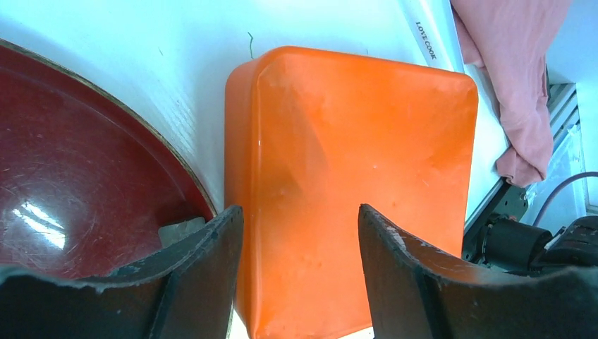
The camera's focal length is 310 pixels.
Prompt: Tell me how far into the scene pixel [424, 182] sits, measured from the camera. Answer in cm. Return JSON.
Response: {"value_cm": 22.3}

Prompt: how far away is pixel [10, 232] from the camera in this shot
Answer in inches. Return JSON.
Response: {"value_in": 6.1}

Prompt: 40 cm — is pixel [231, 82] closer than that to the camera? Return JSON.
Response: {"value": true}

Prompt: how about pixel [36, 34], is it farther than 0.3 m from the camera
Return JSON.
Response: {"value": false}

